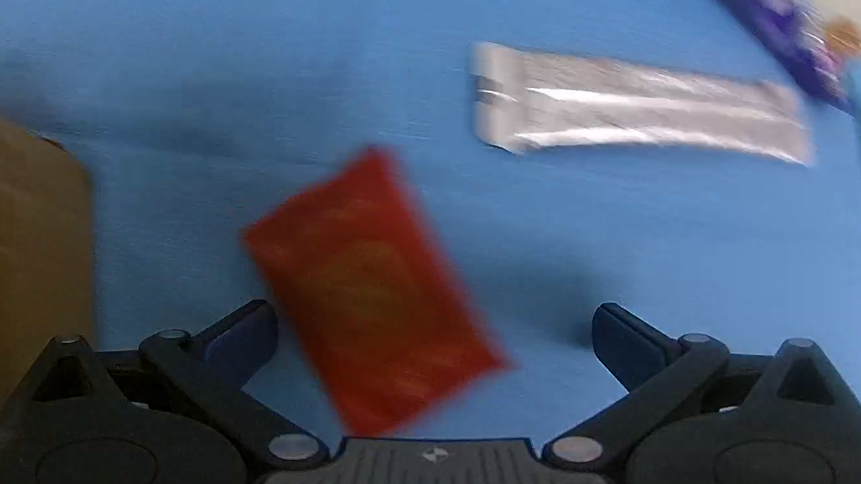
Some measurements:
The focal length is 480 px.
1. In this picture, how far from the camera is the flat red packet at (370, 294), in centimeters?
14.6 cm
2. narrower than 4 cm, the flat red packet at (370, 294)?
no
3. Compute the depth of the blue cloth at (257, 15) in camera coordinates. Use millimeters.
167 mm
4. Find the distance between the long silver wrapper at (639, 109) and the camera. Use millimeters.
170 mm
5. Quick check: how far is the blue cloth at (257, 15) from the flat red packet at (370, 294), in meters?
0.112 m
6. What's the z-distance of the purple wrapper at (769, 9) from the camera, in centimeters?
18.1 cm
